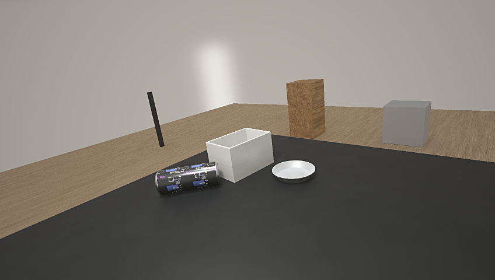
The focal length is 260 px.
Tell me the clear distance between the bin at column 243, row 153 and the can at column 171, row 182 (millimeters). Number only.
7
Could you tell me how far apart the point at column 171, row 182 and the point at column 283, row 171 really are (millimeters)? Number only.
249
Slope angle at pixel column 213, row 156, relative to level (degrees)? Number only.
90
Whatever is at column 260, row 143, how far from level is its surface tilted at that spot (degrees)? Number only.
90
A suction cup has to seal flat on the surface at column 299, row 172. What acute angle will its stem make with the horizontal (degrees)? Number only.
90
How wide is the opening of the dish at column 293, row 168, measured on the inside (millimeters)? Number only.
92
